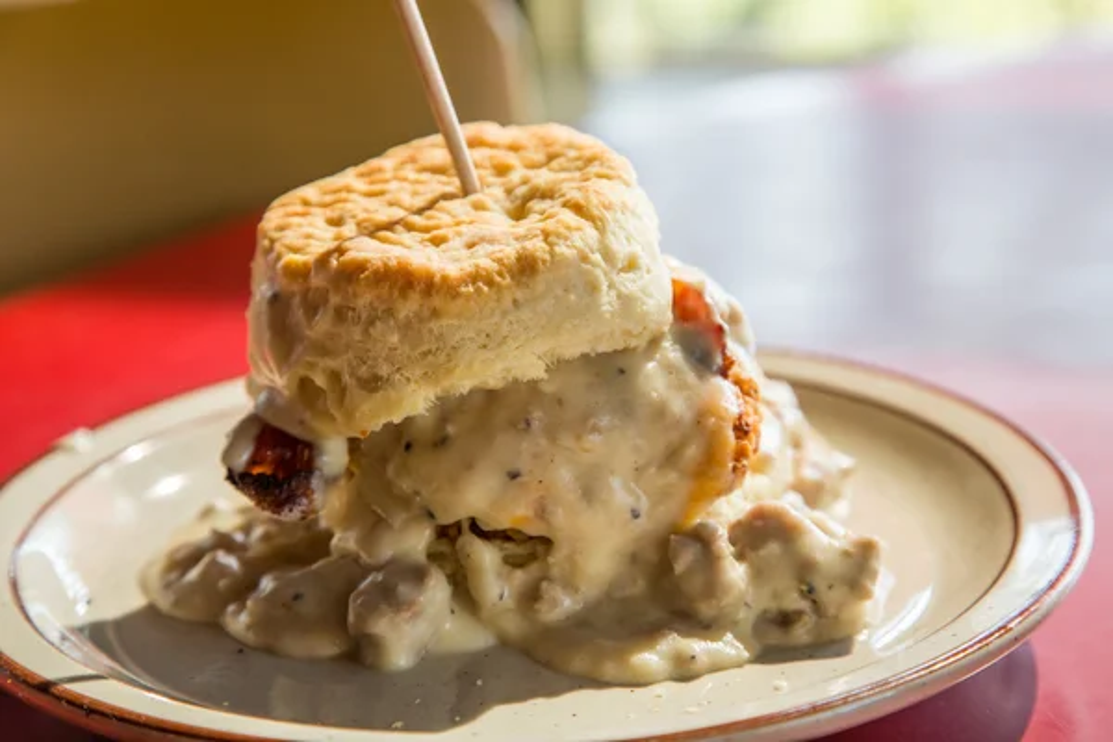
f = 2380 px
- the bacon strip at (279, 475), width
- 0.020 m.
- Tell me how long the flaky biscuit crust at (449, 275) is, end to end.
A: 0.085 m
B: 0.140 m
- A
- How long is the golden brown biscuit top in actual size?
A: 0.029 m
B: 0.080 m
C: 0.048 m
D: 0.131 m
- B
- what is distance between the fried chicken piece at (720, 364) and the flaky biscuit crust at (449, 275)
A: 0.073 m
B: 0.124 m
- A
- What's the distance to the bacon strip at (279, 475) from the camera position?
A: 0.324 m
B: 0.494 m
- B
